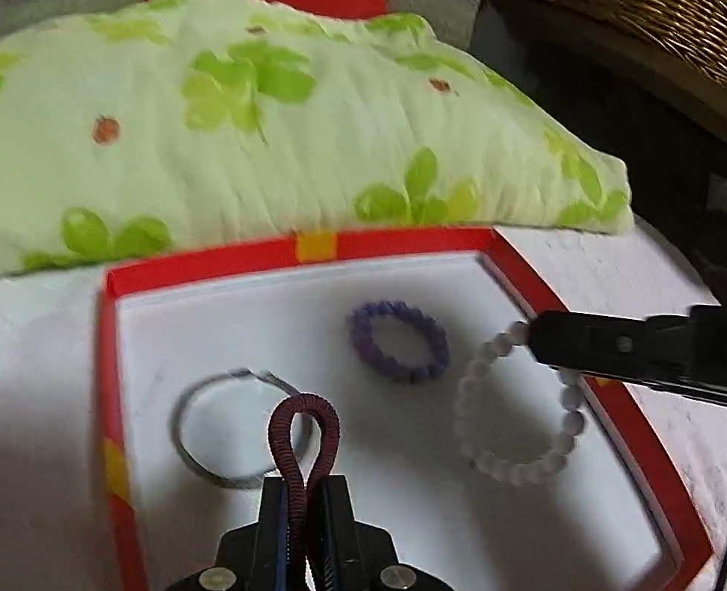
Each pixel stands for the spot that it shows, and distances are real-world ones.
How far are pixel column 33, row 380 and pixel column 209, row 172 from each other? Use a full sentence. Going straight from pixel column 33, row 380 to pixel column 209, row 172 covers 16.5 centimetres.
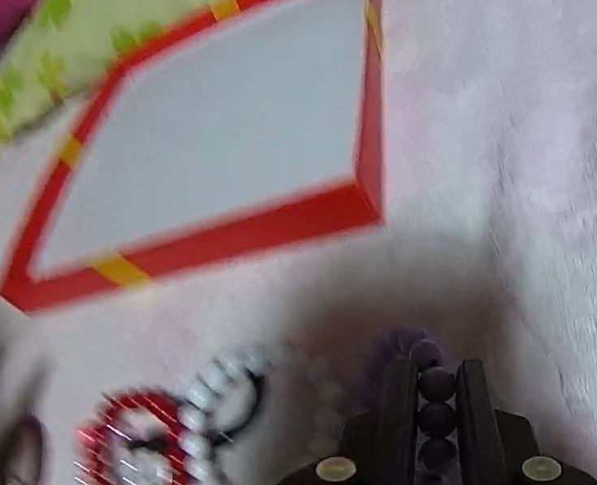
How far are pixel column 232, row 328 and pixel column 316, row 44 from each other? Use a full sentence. Going straight from pixel column 232, row 328 to pixel column 316, row 44 covers 20.1 centimetres.
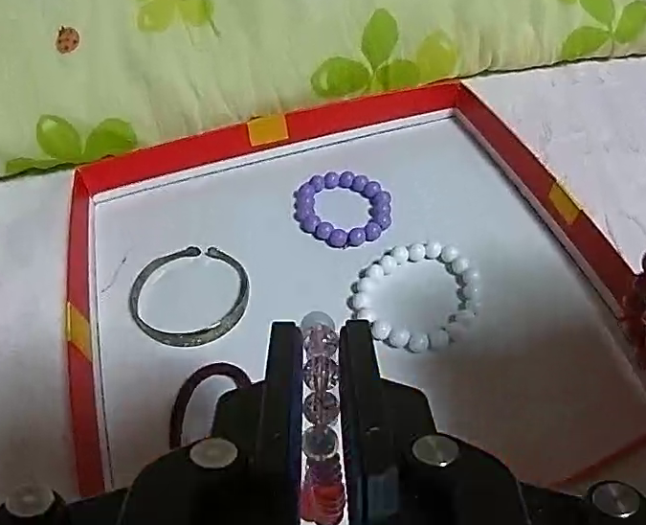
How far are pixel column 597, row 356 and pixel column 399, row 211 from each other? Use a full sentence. Going straight from pixel column 597, row 356 to pixel column 399, row 211 covers 13.9 centimetres.
